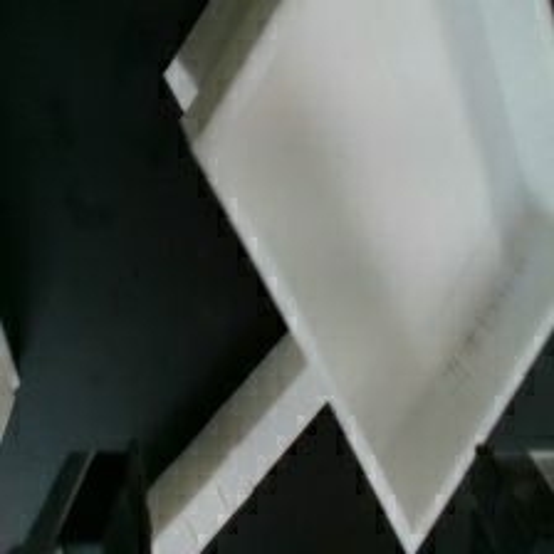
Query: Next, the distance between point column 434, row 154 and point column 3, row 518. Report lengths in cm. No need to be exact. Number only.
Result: 25
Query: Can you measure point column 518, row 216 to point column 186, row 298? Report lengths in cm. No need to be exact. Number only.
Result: 17
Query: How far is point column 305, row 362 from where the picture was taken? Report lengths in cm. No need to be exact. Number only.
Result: 23
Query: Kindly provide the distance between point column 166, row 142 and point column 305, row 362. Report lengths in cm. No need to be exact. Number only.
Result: 10
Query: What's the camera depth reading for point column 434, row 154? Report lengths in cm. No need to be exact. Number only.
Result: 14
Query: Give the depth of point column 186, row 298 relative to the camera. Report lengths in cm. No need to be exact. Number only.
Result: 23
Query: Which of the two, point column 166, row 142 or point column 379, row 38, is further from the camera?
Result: point column 166, row 142
